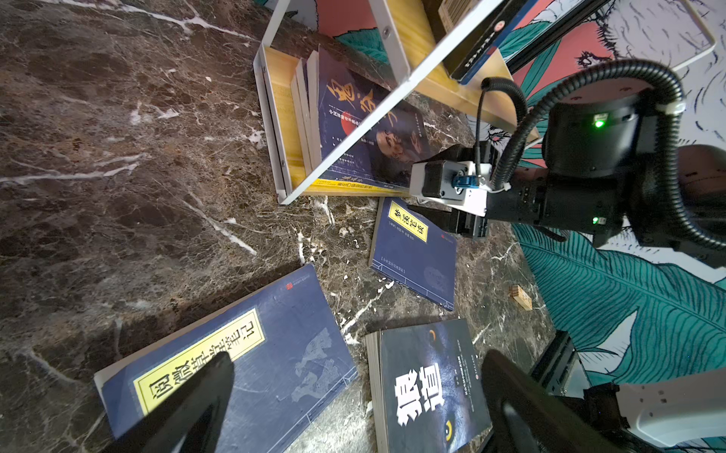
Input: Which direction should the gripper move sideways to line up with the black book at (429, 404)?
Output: right
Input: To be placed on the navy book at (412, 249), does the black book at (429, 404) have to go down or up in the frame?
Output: up
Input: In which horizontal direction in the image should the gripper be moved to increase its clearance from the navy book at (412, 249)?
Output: left
